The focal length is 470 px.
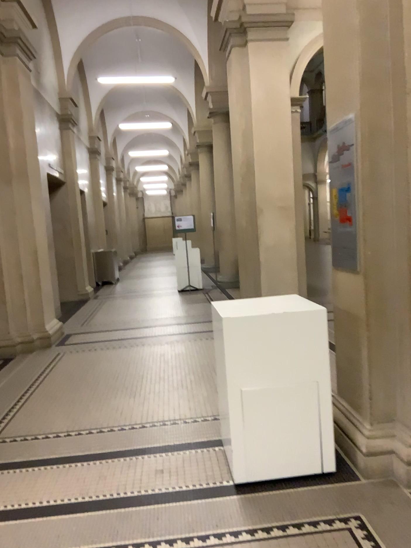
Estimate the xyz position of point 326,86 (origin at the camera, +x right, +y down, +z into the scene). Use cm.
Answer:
(78, -120, 301)

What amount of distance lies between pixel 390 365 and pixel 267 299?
80 centimetres

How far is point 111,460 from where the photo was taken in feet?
10.3

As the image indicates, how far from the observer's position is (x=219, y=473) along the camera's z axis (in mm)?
2872

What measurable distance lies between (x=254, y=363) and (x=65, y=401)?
2342mm

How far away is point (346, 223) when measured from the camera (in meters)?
2.86

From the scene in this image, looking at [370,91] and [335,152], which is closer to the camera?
[370,91]

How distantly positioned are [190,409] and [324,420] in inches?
57.1

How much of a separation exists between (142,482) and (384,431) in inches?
57.9

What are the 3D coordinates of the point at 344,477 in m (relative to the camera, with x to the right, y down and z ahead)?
(0.81, 1.19, 2.74)

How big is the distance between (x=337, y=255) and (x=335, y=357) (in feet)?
2.22

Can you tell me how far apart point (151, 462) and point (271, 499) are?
873mm

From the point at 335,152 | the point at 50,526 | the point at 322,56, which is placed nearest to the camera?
the point at 50,526

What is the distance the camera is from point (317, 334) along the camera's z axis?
8.78ft

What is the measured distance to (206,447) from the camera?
322cm

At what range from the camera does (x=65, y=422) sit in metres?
3.80

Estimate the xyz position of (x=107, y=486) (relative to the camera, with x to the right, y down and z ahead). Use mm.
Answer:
(-586, 1269, 2809)

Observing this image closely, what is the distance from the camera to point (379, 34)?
8.31ft

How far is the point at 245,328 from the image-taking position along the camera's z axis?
263cm

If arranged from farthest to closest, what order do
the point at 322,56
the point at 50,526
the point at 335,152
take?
1. the point at 322,56
2. the point at 335,152
3. the point at 50,526

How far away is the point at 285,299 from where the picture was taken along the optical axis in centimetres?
287

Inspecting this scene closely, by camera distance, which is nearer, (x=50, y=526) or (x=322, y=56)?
(x=50, y=526)
